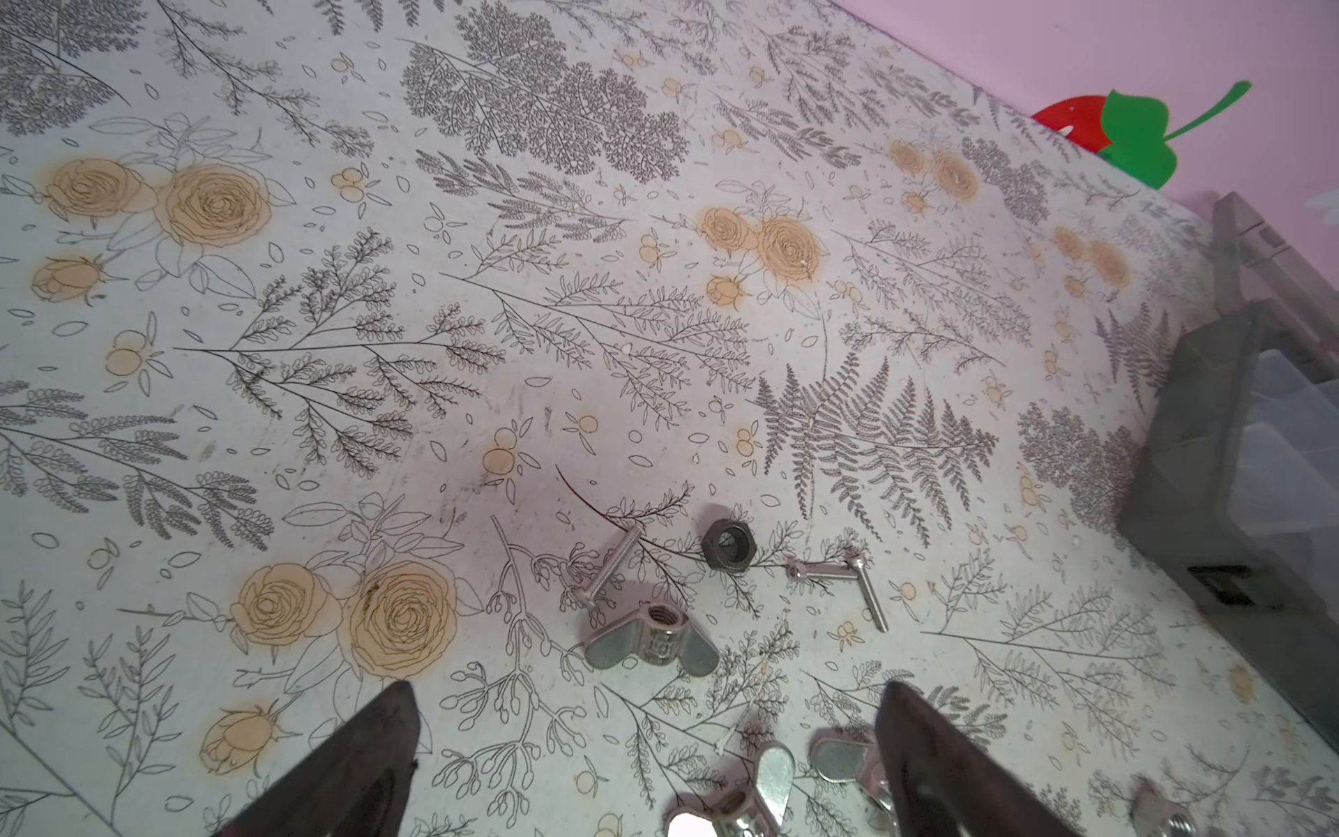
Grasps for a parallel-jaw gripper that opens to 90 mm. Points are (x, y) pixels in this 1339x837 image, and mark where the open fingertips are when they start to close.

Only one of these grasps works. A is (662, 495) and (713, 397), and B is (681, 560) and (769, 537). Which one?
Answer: B

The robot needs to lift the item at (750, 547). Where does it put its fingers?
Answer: [[712, 495], [739, 601]]

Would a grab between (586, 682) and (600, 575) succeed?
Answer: No

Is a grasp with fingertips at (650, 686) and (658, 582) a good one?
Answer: Yes

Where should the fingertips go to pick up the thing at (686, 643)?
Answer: [[649, 695], [662, 573]]

